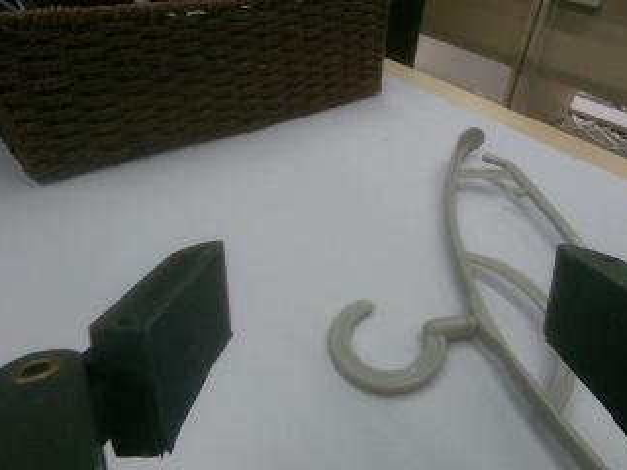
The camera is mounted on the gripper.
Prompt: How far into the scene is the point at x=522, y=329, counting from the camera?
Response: 24.4 centimetres

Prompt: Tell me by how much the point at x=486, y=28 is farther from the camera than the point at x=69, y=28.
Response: 138.8 centimetres

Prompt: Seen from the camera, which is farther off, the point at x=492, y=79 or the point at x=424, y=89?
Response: the point at x=492, y=79

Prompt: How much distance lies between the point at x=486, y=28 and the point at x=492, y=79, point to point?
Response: 24.9 centimetres

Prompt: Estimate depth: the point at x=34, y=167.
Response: 35.0 centimetres

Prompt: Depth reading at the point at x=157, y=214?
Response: 33.0 centimetres

